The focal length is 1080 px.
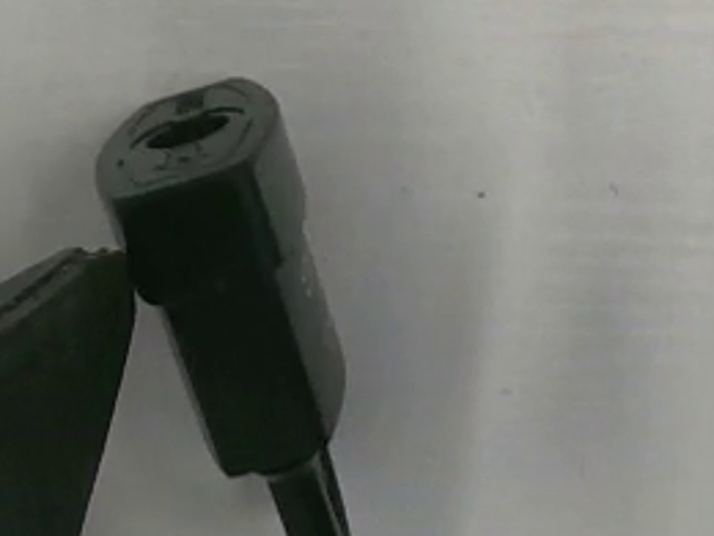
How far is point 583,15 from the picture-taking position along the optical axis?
0.201 m

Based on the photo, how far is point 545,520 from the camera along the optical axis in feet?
0.765

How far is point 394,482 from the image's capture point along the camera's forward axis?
0.227 meters

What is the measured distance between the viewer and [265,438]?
6.47 inches

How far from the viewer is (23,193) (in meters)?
0.202

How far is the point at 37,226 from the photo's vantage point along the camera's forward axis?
8.05 inches

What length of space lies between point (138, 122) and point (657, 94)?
10.0cm

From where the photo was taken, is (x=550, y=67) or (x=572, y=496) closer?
(x=550, y=67)

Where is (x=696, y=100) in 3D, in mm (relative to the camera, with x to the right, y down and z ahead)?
(68, -33, 208)

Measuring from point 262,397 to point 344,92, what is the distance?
0.067 meters

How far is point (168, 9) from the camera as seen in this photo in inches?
7.66

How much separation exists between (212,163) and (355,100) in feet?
0.191

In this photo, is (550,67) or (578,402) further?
(578,402)

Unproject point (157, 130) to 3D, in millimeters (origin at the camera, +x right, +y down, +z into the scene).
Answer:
(-32, -23, 176)

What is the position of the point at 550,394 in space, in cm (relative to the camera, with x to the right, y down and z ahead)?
(4.0, 2.6, 22.4)

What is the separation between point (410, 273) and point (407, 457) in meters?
0.039

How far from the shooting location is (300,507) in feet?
0.576

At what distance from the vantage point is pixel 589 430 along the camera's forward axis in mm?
228

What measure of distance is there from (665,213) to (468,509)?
0.243 ft

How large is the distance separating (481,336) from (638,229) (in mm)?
38

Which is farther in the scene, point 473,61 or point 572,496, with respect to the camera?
point 572,496
